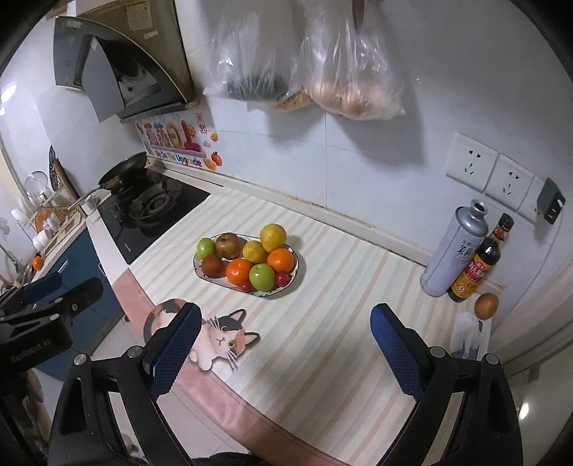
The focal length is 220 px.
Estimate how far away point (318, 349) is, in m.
0.40
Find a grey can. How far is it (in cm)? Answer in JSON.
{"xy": [466, 232], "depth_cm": 28.6}
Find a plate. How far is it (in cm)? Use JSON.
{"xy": [221, 282], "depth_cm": 50.7}
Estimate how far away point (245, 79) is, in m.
0.31
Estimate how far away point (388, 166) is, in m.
0.40
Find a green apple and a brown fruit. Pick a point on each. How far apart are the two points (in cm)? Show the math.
Green apple: at (261, 275), depth: about 45.4 cm
Brown fruit: at (227, 245), depth: about 52.4 cm
Difference in the image plane: about 11.0 cm
Depth difference = 52.4 - 45.4 = 7.0 cm
Distance = sqrt(difference in the image plane^2 + depth difference^2) = sqrt(11.0^2 + 7.0^2) = 13.0 cm
